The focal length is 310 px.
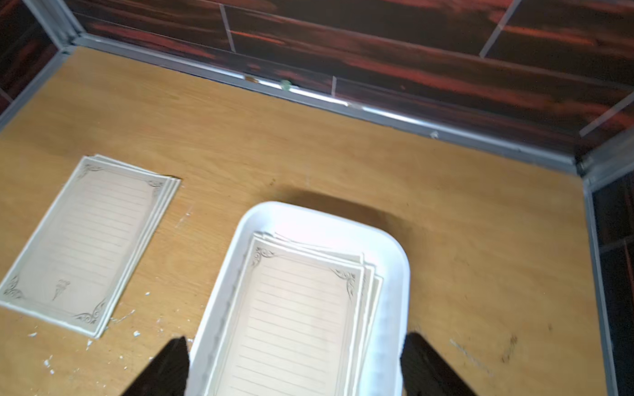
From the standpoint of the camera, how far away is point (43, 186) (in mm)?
514

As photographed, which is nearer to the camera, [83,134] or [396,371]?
[396,371]

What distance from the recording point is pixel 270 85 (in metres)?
0.640

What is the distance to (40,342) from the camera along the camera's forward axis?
420 millimetres

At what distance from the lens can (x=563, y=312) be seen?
0.497 metres

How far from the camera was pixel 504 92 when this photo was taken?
0.520 metres

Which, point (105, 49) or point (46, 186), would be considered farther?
point (105, 49)

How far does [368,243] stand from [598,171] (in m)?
0.432

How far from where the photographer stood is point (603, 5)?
38.2 centimetres

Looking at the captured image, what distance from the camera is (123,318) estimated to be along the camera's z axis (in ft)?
1.451

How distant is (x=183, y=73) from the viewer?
25.32 inches

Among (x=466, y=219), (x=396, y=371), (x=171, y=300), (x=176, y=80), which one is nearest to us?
(x=396, y=371)

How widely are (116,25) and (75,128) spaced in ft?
0.818

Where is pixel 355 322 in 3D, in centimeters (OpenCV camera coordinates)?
(5.2, 16.6, 46.0)

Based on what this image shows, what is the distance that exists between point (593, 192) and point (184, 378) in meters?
0.724

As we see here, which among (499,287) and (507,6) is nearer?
(507,6)

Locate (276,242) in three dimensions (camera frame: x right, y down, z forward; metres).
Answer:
(-0.069, 0.067, 0.499)

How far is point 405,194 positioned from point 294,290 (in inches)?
9.78

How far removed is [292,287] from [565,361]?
0.385 meters

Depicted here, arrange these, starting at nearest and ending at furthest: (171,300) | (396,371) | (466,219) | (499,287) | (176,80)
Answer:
(396,371)
(171,300)
(499,287)
(466,219)
(176,80)

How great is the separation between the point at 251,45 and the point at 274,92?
0.326 ft

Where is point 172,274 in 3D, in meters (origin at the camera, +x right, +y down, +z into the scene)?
(-0.232, 0.113, 0.473)

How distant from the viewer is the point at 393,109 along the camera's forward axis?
0.622 metres
